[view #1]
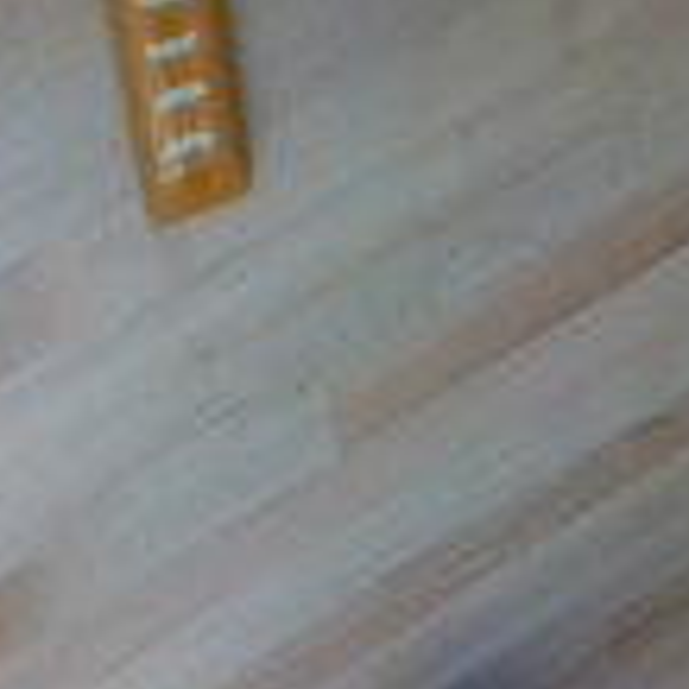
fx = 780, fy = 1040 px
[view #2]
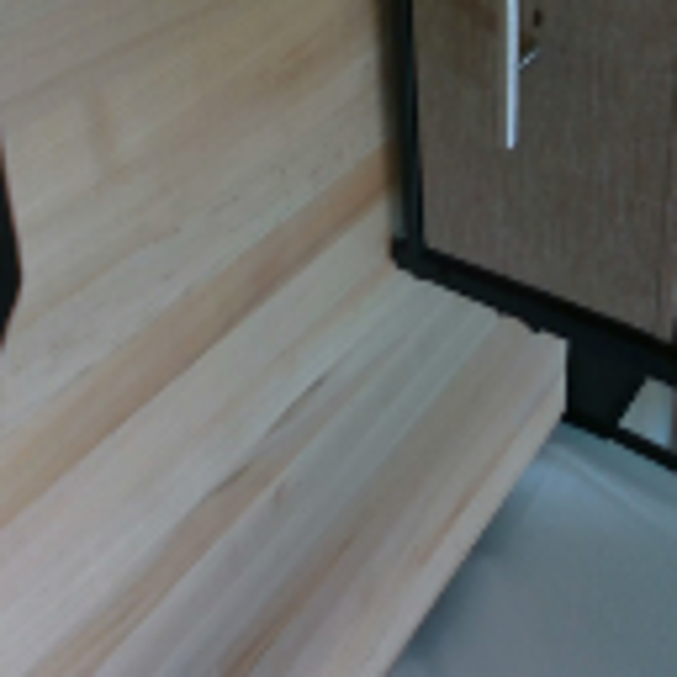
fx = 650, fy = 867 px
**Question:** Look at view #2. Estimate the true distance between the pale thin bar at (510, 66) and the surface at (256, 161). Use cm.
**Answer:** roughly 17.9 cm

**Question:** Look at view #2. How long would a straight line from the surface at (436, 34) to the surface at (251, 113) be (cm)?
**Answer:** Looks like 15.1 cm.

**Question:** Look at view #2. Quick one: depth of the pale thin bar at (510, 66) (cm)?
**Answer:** It's 44.5 cm away.

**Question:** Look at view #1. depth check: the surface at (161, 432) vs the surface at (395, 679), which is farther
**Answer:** I think the surface at (395, 679).

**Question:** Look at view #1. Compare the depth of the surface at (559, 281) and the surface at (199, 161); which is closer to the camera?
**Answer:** That would be the surface at (199, 161).

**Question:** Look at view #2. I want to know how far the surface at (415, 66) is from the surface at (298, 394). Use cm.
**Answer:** Roughly 20.9 cm in a straight line.

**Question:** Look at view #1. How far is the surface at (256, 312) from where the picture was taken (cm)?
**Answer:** That's 40.0 cm.

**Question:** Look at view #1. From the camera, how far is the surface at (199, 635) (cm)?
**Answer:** The surface at (199, 635) sits about 44.5 cm away.

